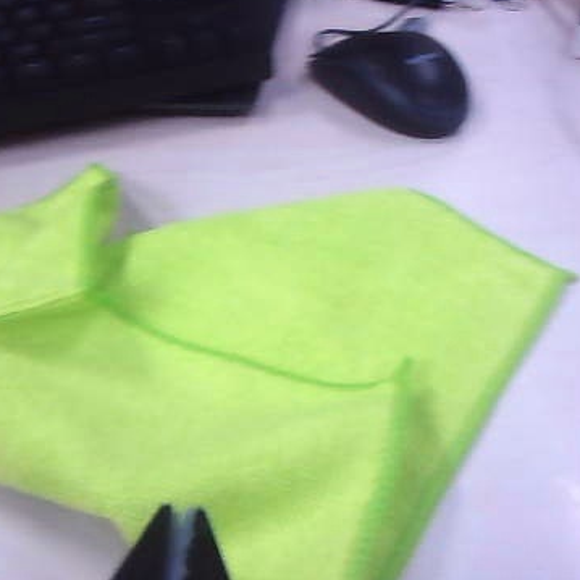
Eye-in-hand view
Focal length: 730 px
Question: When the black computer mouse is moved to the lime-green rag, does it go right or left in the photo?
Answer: left

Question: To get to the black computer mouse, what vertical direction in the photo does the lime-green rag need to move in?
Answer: up

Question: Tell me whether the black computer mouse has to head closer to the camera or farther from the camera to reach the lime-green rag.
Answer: closer

